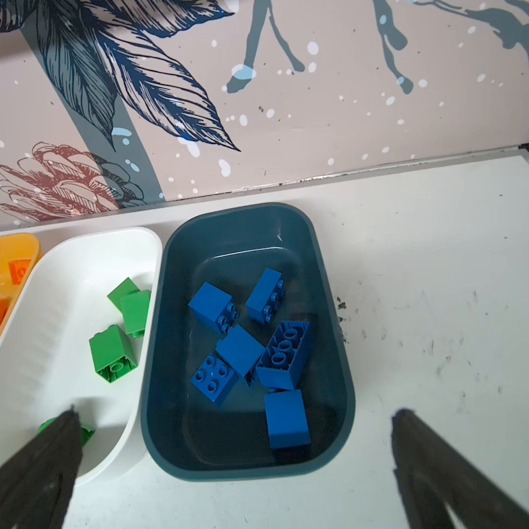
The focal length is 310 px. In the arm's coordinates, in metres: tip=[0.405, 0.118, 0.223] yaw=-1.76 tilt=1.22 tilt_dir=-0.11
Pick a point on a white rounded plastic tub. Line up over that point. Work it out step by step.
White rounded plastic tub: at (39, 379)
Going straight down, the gripper lands at: (290, 500)
Offset right in the image ~ -0.258 m
Offset up in the image ~ 0.105 m
Image right, in the arm's axes = (cos(yaw), sin(yaw)) = (cos(-1.76), sin(-1.76)) = (-0.188, -0.982)
Image up, in the arm's axes = (-sin(yaw), cos(yaw)) = (0.982, -0.188)
Move = offset right * image right + offset up * image up = -0.258 * (-0.188, -0.982) + 0.105 * (0.982, -0.188) = (0.152, 0.234) m
New position = tip + move = (0.405, 0.118) + (0.152, 0.234) = (0.557, 0.352) m
Distance to move = sqrt(0.152**2 + 0.234**2) = 0.279 m
Lined up to begin with (within 0.02 m)? 0.279 >= 0.02, so no
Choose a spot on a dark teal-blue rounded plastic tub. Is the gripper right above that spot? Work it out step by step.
Dark teal-blue rounded plastic tub: at (206, 443)
Going straight down, the gripper lands at: (290, 500)
Offset right in the image ~ -0.070 m
Offset up in the image ~ 0.041 m
Image right, in the arm's axes = (cos(yaw), sin(yaw)) = (cos(-1.76), sin(-1.76)) = (-0.188, -0.982)
Image up, in the arm's axes = (-sin(yaw), cos(yaw)) = (0.982, -0.188)
Move = offset right * image right + offset up * image up = -0.070 * (-0.188, -0.982) + 0.041 * (0.982, -0.188) = (0.053, 0.061) m
New position = tip + move = (0.405, 0.118) + (0.053, 0.061) = (0.458, 0.179) m
Distance to move = sqrt(0.053**2 + 0.061**2) = 0.081 m
Lined up (within 0.02 m)? 0.081 >= 0.02, so no
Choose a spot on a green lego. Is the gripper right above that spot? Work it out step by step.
Green lego: at (110, 345)
Going straight down, the gripper lands at: (290, 500)
Offset right in the image ~ -0.167 m
Offset up in the image ~ 0.122 m
Image right, in the arm's axes = (cos(yaw), sin(yaw)) = (cos(-1.76), sin(-1.76)) = (-0.188, -0.982)
Image up, in the arm's axes = (-sin(yaw), cos(yaw)) = (0.982, -0.188)
Move = offset right * image right + offset up * image up = -0.167 * (-0.188, -0.982) + 0.122 * (0.982, -0.188) = (0.151, 0.141) m
New position = tip + move = (0.405, 0.118) + (0.151, 0.141) = (0.556, 0.259) m
Distance to move = sqrt(0.151**2 + 0.141**2) = 0.207 m
Lined up (within 0.02 m)? 0.207 >= 0.02, so no
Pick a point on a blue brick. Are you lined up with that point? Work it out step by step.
Blue brick: at (286, 412)
Going straight down, the gripper lands at: (290, 500)
Offset right in the image ~ 0.006 m
Offset up in the image ~ 0.051 m
Image right, in the arm's axes = (cos(yaw), sin(yaw)) = (cos(-1.76), sin(-1.76)) = (-0.188, -0.982)
Image up, in the arm's axes = (-sin(yaw), cos(yaw)) = (0.982, -0.188)
Move = offset right * image right + offset up * image up = 0.006 * (-0.188, -0.982) + 0.051 * (0.982, -0.188) = (0.049, -0.015) m
New position = tip + move = (0.405, 0.118) + (0.049, -0.015) = (0.454, 0.103) m
Distance to move = sqrt(0.049**2 + (-0.015)**2) = 0.051 m
Lined up (within 0.02 m)? 0.051 >= 0.02, so no
